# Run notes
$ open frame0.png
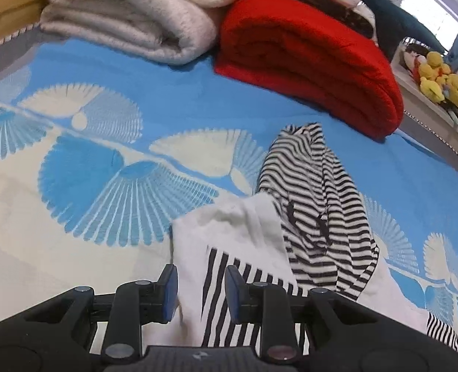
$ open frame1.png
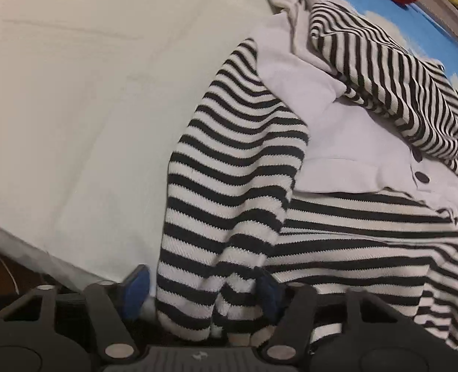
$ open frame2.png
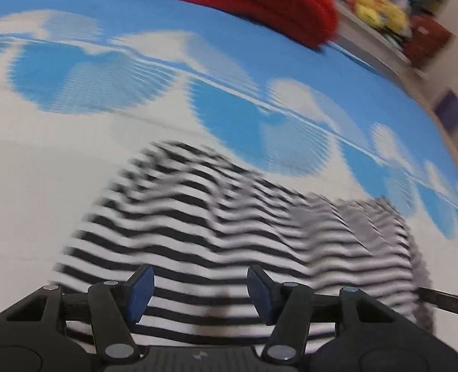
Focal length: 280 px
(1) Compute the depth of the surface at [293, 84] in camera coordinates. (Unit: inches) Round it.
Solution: Somewhere near 22 inches.
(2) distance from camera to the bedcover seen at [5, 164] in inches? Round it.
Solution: Looks like 8 inches.
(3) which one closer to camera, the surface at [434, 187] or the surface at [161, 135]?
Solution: The surface at [161, 135], by the look of it.
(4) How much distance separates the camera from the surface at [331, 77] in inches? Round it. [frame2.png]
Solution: 27 inches from the camera.
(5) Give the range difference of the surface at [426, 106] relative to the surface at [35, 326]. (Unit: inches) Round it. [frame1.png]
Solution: About 9 inches further away.
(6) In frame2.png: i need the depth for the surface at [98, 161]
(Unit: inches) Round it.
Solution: Close to 10 inches.
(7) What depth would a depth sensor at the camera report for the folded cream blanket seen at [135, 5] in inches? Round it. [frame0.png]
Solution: Approximately 22 inches.
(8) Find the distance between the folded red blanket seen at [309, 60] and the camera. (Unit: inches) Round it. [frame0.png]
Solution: Somewhere near 24 inches.
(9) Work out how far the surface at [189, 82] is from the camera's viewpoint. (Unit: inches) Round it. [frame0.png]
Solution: Its depth is about 24 inches.
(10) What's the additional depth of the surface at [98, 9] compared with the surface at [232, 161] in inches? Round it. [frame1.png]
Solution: Something like 2 inches.
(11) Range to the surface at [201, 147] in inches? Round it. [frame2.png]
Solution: The camera is 13 inches from the surface at [201, 147].
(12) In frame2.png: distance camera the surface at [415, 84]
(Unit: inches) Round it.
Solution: Its depth is about 50 inches.
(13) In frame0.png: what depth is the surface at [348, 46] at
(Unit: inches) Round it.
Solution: That's 22 inches.
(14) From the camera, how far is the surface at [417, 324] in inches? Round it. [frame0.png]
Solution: Close to 14 inches.
